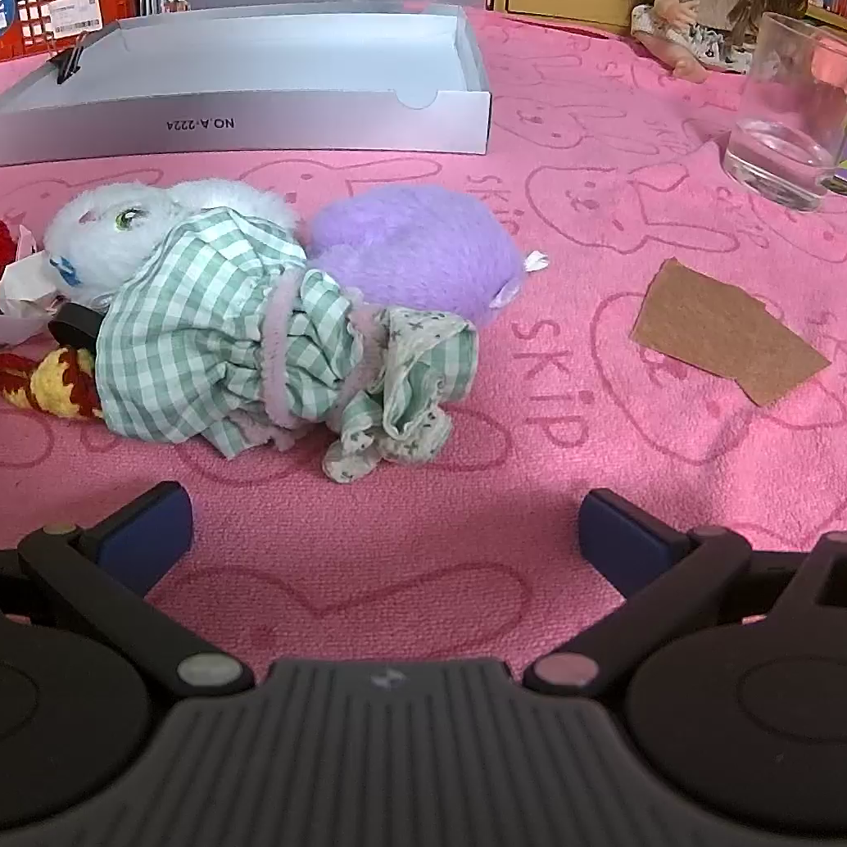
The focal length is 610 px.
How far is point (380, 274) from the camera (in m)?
0.174
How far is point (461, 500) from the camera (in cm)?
16.1
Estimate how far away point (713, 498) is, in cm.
15.9
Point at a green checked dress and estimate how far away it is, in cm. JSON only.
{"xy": [234, 335], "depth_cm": 14.6}
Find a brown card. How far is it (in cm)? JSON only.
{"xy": [726, 335], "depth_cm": 21.0}
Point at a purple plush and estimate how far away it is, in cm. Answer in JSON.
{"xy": [414, 245], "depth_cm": 18.3}
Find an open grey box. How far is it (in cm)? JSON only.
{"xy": [234, 114], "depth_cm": 28.9}
